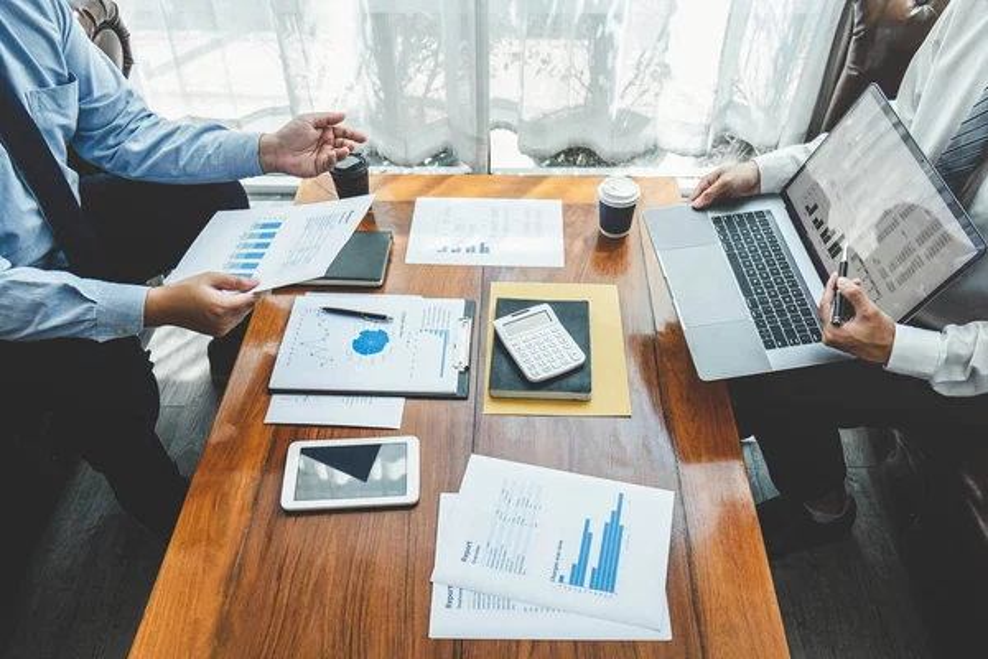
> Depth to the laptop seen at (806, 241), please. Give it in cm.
Close to 156.1 cm.
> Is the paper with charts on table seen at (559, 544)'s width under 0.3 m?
yes
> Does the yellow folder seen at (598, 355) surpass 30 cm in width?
no
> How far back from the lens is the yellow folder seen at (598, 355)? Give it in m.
That's 1.430 m.
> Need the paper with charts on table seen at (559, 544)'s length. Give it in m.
Somewhere around 0.279 m.
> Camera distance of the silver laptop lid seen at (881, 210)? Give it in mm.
The silver laptop lid seen at (881, 210) sits about 1408 mm away.
